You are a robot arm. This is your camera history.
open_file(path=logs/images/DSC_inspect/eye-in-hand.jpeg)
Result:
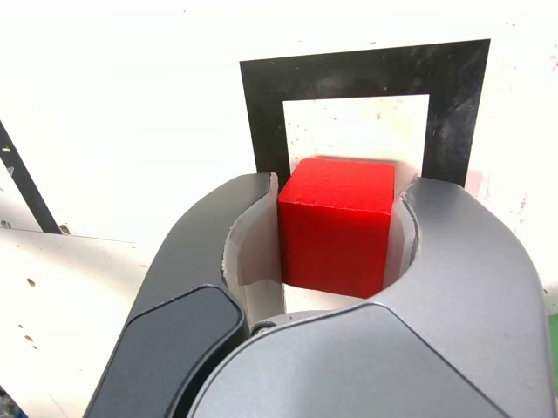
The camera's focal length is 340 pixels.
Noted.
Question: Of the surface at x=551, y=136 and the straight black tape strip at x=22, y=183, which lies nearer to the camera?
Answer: The surface at x=551, y=136

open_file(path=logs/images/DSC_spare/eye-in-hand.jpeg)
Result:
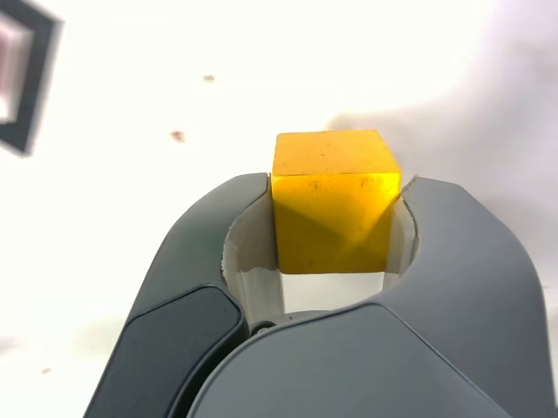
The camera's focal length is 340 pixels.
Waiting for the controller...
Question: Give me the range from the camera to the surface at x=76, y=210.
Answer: 24.0 centimeters

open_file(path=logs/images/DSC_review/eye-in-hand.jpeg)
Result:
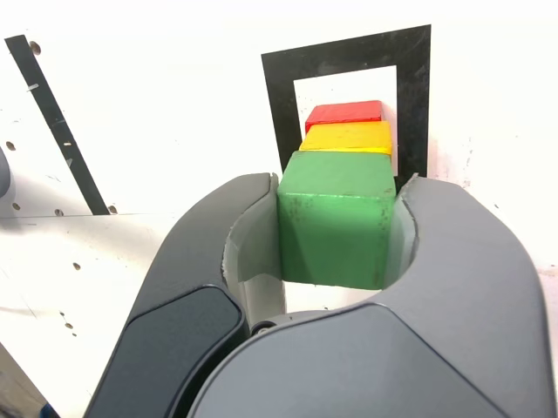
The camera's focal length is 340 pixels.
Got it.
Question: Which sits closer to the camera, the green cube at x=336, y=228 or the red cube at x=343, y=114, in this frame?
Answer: The green cube

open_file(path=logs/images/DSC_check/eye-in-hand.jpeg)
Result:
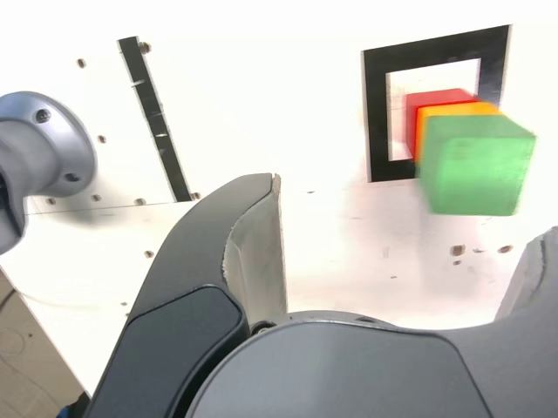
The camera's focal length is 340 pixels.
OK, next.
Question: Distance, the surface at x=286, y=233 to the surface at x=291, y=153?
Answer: 8.3 centimeters

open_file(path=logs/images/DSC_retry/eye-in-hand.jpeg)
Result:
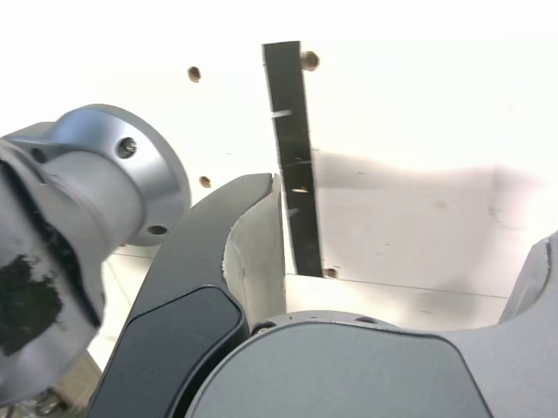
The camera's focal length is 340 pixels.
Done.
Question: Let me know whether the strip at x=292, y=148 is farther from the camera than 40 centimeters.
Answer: No

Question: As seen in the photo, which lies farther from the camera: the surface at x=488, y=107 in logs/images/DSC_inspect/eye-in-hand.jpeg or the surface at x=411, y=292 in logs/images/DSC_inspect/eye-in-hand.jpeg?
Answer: The surface at x=488, y=107 in logs/images/DSC_inspect/eye-in-hand.jpeg

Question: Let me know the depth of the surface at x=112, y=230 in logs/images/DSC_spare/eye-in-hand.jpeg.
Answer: 24.5 centimeters

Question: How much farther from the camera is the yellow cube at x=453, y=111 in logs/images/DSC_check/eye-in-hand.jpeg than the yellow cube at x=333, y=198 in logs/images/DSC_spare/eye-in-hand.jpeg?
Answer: 9.9 centimeters

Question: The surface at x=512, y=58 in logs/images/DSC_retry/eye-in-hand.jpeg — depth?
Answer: 14.2 centimeters

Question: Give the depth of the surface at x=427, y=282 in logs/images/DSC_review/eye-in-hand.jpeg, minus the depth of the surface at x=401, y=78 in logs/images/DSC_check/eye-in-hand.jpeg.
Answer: -18.9 centimeters

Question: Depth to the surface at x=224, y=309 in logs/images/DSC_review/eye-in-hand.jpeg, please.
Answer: 6.9 centimeters

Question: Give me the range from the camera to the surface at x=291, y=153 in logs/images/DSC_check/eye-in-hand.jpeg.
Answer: 29.7 centimeters

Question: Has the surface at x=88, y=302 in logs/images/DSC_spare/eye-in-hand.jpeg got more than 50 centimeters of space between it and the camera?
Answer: No

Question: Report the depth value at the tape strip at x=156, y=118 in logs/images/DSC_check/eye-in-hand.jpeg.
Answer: 30.3 centimeters

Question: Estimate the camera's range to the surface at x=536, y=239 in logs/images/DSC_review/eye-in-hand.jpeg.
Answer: 22.7 centimeters

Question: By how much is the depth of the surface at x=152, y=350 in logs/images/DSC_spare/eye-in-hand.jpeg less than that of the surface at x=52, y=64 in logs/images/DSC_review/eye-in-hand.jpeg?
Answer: 18.6 centimeters

